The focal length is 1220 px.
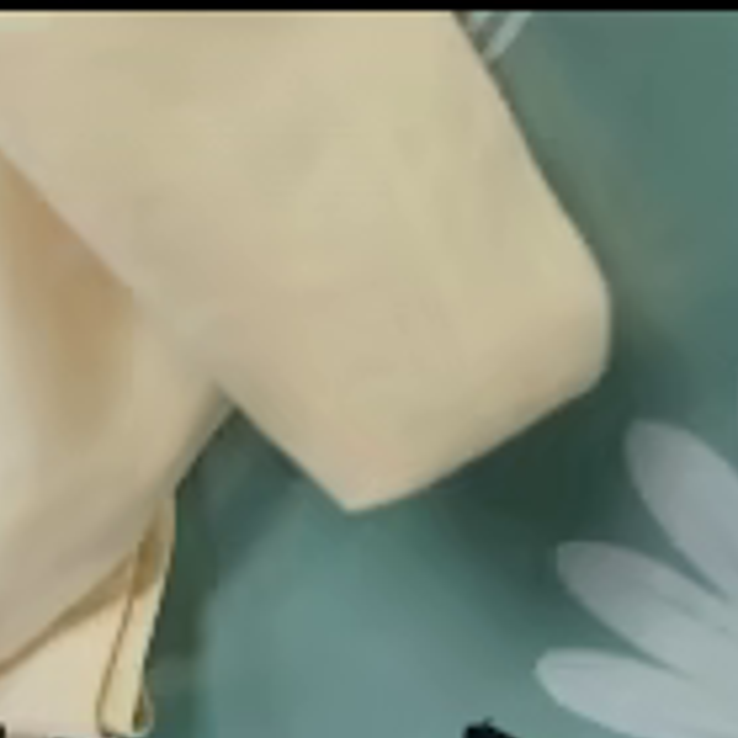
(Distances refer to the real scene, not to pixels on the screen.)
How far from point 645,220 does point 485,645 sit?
0.238 ft

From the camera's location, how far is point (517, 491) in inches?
7.45

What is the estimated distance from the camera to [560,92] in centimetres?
17.3

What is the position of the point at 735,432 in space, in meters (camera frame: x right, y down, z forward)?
(0.048, 0.009, 0.169)

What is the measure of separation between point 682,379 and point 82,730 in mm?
141

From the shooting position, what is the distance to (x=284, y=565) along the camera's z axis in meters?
0.220

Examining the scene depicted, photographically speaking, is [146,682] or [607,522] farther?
[146,682]

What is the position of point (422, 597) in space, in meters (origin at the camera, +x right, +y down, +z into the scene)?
(0.009, 0.038, 0.204)

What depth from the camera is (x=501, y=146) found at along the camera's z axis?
167 millimetres

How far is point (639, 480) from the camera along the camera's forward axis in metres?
0.178

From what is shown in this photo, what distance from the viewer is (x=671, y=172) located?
0.549 feet

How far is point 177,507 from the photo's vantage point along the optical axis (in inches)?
9.09

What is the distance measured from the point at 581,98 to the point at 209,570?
111 millimetres

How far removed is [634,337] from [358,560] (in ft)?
0.208

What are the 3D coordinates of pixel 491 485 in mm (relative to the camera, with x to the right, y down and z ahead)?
(19, 18, 191)

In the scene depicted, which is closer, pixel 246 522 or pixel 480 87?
pixel 480 87

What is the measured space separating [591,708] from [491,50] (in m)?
0.099

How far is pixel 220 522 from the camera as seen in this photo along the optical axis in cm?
22.6

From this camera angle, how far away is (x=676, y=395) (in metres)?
0.173

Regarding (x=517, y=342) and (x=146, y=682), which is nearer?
(x=517, y=342)

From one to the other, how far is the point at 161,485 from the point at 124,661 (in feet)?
0.160
